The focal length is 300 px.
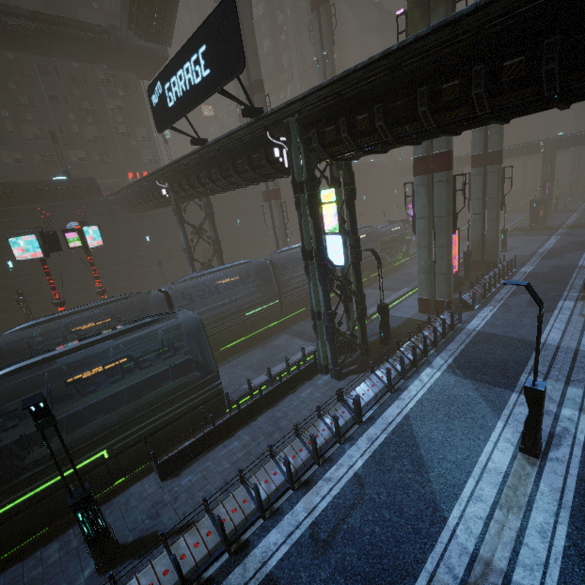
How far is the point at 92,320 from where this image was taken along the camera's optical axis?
102 feet

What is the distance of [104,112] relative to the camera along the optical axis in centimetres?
3764

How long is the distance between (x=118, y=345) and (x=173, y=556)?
14.5 meters

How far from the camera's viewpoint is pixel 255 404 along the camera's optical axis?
13.4m

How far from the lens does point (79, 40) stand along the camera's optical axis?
28370mm

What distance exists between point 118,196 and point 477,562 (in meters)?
35.2

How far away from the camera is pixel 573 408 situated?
11101mm

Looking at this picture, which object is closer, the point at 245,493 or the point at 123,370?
the point at 245,493

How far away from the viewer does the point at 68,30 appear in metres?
27.5

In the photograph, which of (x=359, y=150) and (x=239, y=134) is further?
(x=239, y=134)

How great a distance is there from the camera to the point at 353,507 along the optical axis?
8932mm

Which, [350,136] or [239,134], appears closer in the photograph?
[350,136]

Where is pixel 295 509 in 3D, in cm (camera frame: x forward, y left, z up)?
(916, -11, -655)

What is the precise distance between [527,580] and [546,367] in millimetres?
9764

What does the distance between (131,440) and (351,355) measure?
11230 millimetres

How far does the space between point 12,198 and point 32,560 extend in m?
28.7

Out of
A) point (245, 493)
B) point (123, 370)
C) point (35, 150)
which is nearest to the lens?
point (245, 493)

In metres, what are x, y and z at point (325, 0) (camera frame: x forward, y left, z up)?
(29.88, -3.37, 29.30)

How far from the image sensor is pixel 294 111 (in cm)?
1160

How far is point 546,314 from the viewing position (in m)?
18.1

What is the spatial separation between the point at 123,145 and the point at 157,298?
31.3 metres

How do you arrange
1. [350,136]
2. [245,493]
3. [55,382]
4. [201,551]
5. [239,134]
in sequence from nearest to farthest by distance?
1. [201,551]
2. [245,493]
3. [350,136]
4. [239,134]
5. [55,382]

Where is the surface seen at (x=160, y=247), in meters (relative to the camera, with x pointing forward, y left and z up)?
(34.87, 15.25, 5.18)
